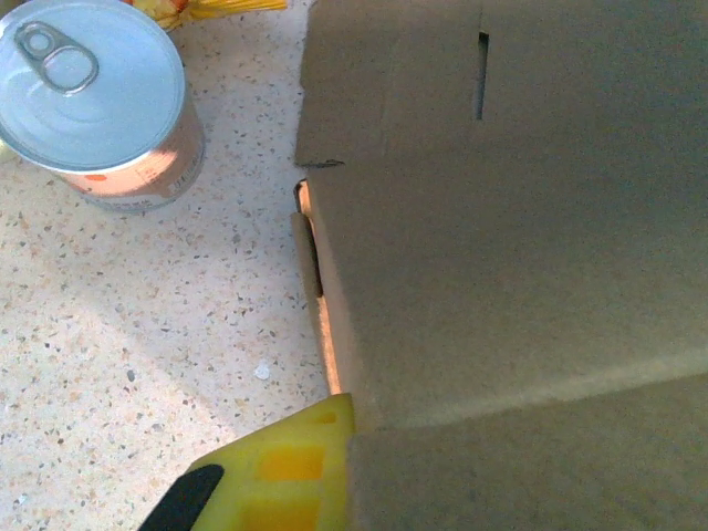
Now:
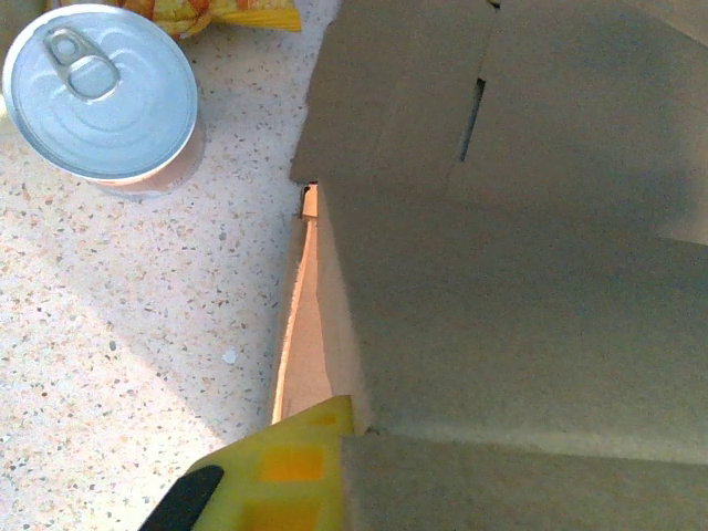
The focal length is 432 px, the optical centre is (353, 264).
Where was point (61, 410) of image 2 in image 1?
[81, 458]
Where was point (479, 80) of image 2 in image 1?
[482, 34]
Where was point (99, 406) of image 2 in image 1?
[122, 448]
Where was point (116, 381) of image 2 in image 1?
[139, 415]
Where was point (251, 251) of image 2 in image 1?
[270, 250]
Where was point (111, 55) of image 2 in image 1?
[86, 43]
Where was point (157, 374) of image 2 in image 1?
[184, 402]
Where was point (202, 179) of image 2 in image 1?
[207, 181]
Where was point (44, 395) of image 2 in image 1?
[61, 442]
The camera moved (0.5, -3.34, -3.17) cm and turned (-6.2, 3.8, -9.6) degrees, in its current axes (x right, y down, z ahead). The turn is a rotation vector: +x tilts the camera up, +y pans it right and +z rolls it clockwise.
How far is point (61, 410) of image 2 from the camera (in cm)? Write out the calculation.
Same point in image 1: (81, 458)
Lens distortion: small
With the camera's turn undone = (81, 458) rotated by (6.2, -3.8, 9.6) degrees = (25, 362)
Shift in y = 362 - 410 = -48 px
Pixels from centre = 362 - 264 = 98 px
Depth = (focal length * move down - pixels from centre * move ahead) / shift = (432 * (-3.34) - 98 * (-3.17)) / (-48) = (-1442.88 - (-310.66)) / (-48) = -1132.22 / (-48) = 23.6 cm
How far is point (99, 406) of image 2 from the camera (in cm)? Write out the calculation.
Same point in image 1: (122, 448)
Lens distortion: small
With the camera's turn undone = (122, 448) rotated by (6.2, -3.8, 9.6) degrees = (69, 358)
Shift in y = 358 - 406 = -48 px
Pixels from centre = 358 - 264 = 94 px
Depth = (focal length * move down - pixels from centre * move ahead) / shift = (432 * (-3.34) - 94 * (-3.17)) / (-48) = (-1442.88 - (-297.98)) / (-48) = -1144.9 / (-48) = 23.9 cm
